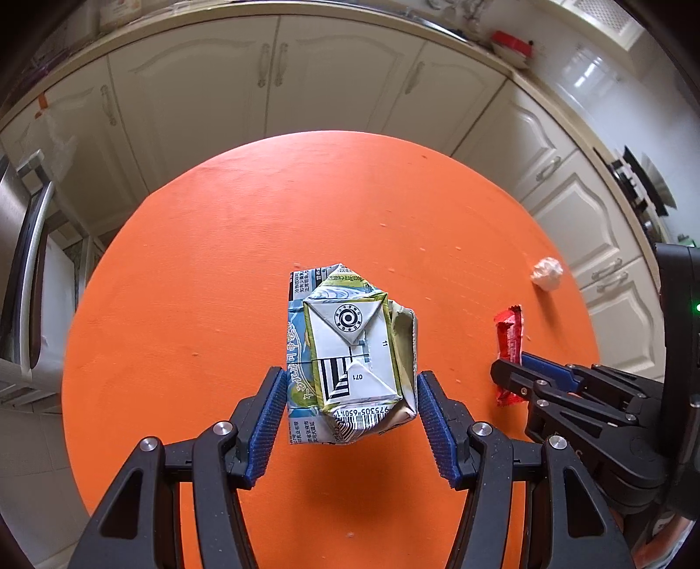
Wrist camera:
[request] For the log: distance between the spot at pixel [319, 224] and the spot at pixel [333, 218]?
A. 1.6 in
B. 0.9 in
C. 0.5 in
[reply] C. 0.5 in
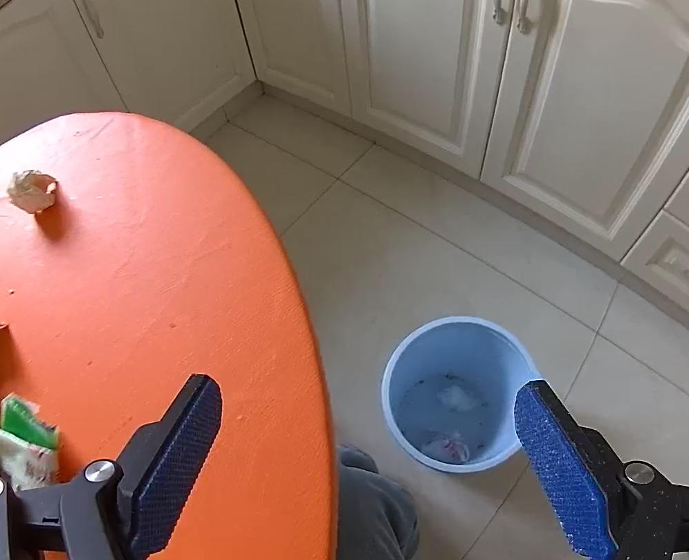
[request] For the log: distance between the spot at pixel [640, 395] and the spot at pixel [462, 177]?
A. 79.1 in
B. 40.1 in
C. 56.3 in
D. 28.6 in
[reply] D. 28.6 in
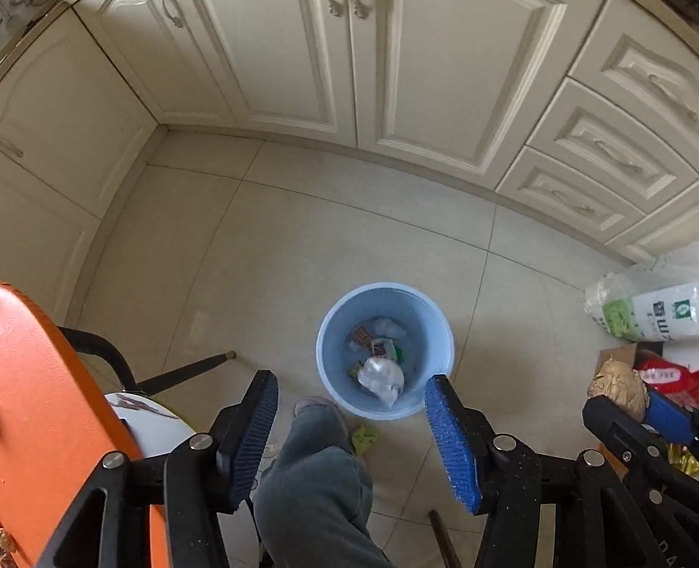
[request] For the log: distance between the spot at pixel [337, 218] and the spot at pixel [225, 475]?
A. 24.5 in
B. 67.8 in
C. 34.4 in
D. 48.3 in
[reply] C. 34.4 in
